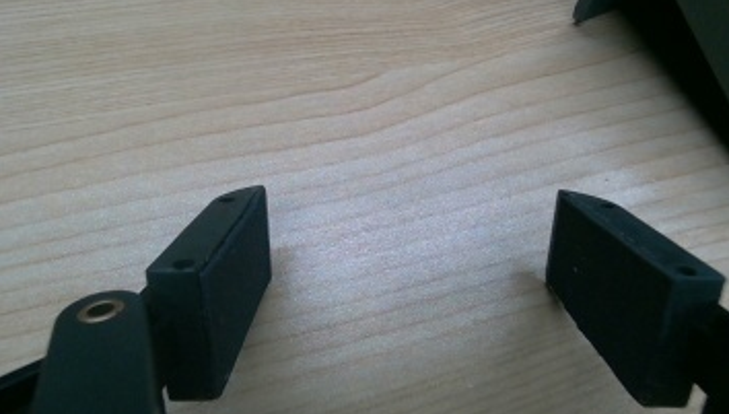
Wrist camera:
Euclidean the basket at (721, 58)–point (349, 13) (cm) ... 11.0
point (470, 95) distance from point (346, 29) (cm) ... 4.8
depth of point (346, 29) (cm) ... 14.9
